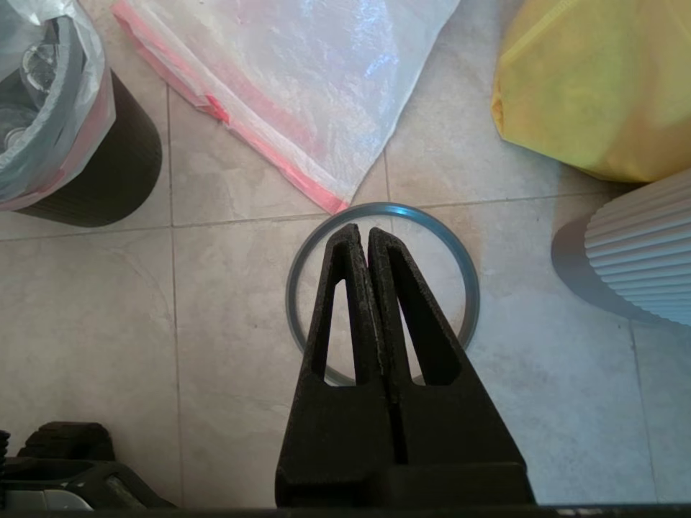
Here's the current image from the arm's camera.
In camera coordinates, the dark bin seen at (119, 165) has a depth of 54 cm.
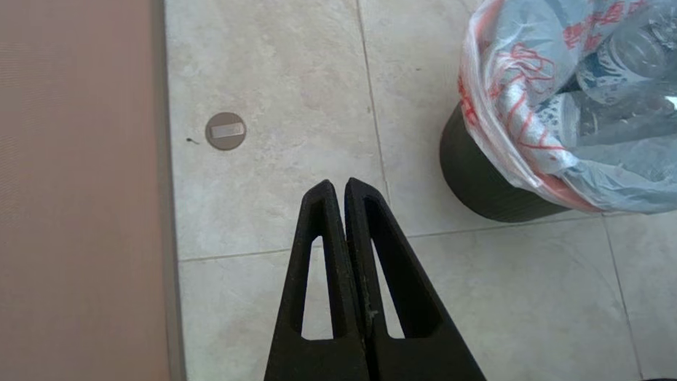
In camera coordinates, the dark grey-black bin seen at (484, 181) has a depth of 58 cm.
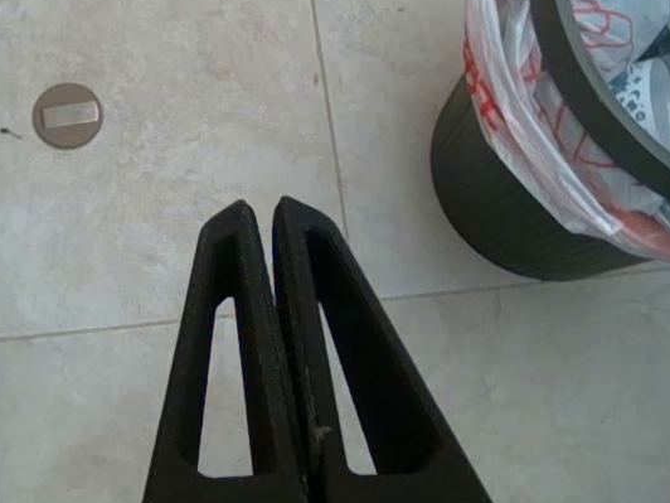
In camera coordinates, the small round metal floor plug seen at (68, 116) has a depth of 67 cm.
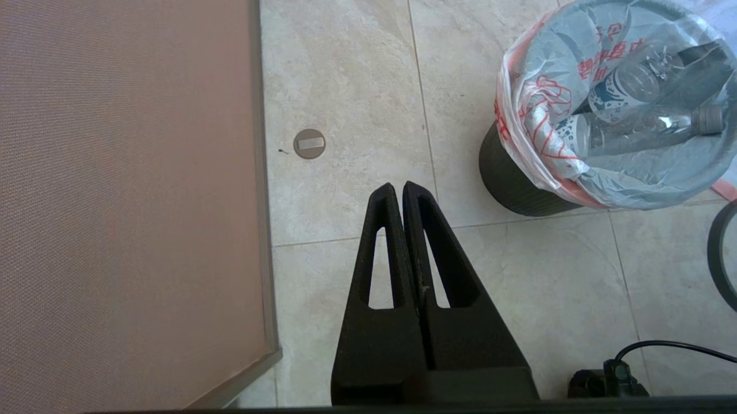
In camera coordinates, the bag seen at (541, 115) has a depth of 39 cm.
